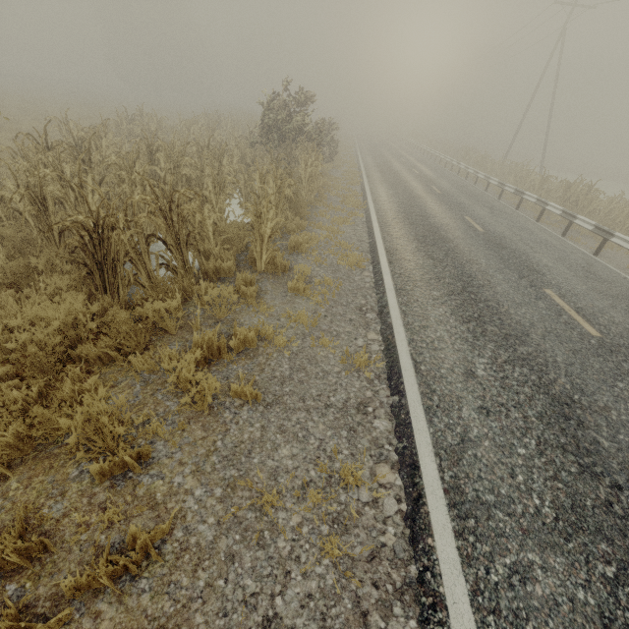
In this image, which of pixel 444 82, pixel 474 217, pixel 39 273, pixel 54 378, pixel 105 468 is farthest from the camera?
pixel 444 82

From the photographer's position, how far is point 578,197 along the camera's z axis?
47.1 feet

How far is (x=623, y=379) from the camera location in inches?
182

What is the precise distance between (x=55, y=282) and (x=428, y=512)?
6111mm

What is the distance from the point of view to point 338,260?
733cm

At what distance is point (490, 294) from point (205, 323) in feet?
18.4

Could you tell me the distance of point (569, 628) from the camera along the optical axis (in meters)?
2.21

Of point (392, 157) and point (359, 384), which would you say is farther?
point (392, 157)

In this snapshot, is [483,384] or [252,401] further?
[483,384]

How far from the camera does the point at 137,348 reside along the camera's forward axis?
4.18m

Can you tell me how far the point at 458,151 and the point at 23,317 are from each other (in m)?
34.6

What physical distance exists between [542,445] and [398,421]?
1555 millimetres

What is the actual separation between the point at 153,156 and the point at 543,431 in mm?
10122

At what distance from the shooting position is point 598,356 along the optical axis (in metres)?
5.05

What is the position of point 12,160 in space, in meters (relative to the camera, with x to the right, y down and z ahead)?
(-6.88, -3.50, 7.16)

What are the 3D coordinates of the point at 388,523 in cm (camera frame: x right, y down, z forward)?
(66, 185, 279)

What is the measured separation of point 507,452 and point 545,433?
66 centimetres

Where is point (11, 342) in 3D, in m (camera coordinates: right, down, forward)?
(-3.80, 0.35, 3.95)

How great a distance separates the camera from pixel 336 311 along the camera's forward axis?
565cm

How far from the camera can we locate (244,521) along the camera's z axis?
8.77ft

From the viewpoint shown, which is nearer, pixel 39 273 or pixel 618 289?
pixel 39 273

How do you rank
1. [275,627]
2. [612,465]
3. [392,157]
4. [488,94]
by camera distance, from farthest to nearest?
[488,94]
[392,157]
[612,465]
[275,627]
